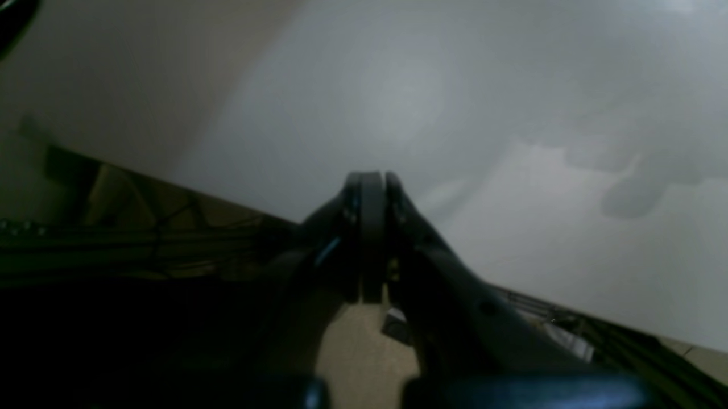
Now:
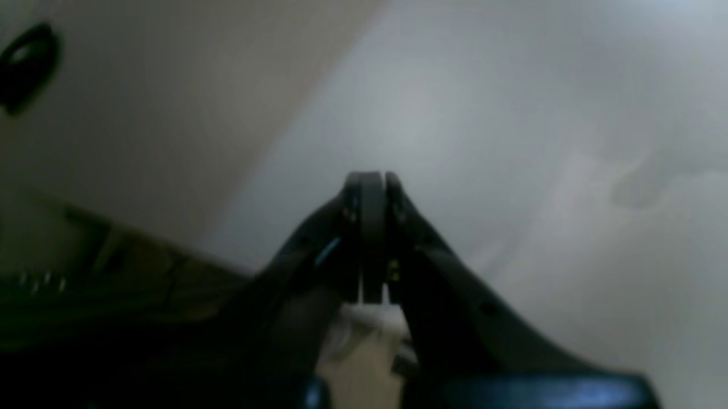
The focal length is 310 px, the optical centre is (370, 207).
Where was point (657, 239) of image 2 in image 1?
[650, 151]
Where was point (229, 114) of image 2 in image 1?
[205, 39]
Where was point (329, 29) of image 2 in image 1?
out of view
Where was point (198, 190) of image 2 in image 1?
[174, 121]
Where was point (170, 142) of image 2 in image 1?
[143, 72]
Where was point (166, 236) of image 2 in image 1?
[142, 170]
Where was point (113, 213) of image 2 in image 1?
[86, 148]
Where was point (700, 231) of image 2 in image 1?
[695, 142]
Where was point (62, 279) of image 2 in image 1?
[41, 228]
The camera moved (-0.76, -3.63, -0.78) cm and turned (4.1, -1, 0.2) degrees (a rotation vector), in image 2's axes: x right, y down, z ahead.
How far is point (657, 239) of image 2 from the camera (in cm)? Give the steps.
In image 1: (650, 151)
Lens distortion: small
Without the rotation = (650, 151) rotated by (-4.1, 1, -0.2) degrees = (657, 172)
Disparity in y = 172 - 239 = -67 px
Pixels from centre = 172 - 207 = -35 px
Depth = (focal length * move down - pixels from centre * move ahead) / disparity = (310 * (-3.63) - (-35) * (-0.78)) / (-67) = (-1125.3 - 27.3) / (-67) = -1152.6 / (-67) = 17.2 cm
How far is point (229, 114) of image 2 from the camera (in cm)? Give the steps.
In image 1: (205, 39)
Lens distortion: small
Without the rotation = (205, 39) rotated by (-4.1, 1, -0.2) degrees = (217, 69)
Disparity in y = 69 - 114 = -45 px
Pixels from centre = 69 - 207 = -138 px
Depth = (focal length * move down - pixels from centre * move ahead) / disparity = (310 * (-3.63) - (-138) * (-0.78)) / (-45) = (-1125.3 - 107.64) / (-45) = -1232.94 / (-45) = 27.4 cm
